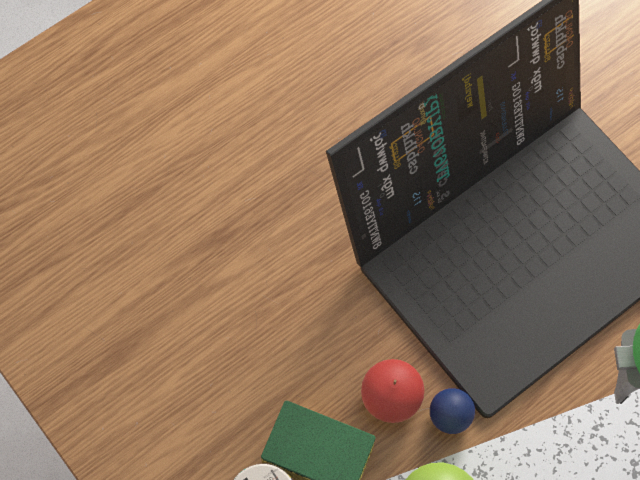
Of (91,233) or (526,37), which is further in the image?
(91,233)

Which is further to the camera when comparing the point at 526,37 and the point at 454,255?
the point at 454,255

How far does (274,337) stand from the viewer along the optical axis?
1294 mm

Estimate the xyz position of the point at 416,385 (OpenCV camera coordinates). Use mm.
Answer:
(94, 141, 1226)

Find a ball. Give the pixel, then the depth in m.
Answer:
(452,411), 1.223 m

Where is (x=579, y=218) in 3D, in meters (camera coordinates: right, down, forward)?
(0.273, -0.023, 1.331)

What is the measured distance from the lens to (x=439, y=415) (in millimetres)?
1228

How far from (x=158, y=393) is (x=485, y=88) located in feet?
1.464

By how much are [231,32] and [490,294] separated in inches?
16.46

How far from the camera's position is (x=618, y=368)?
86.0cm

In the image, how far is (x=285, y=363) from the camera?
4.215 ft

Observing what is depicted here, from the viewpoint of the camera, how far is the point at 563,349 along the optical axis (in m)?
1.280

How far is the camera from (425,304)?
129.5 cm

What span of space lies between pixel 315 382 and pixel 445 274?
0.574 ft

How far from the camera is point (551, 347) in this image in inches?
50.42

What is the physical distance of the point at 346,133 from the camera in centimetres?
137.9

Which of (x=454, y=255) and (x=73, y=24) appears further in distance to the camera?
(x=73, y=24)

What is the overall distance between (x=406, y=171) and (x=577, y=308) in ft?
0.755
